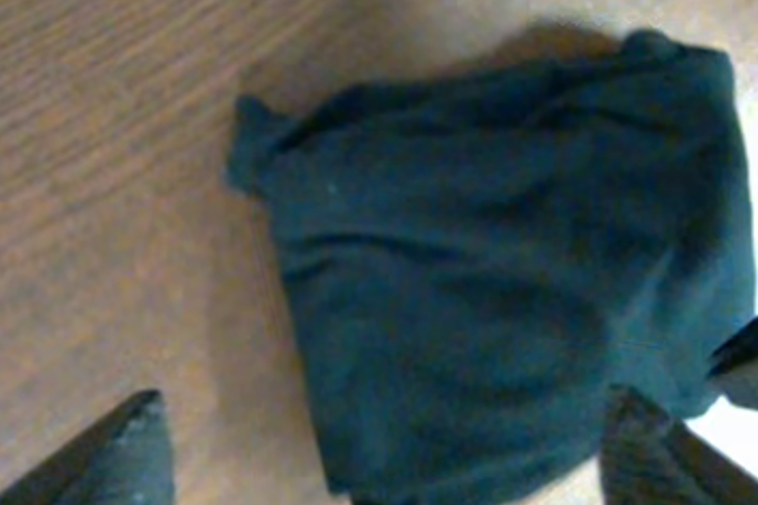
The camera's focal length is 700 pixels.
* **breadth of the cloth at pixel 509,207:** 15.6 centimetres
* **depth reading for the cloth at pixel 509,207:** 22.5 centimetres
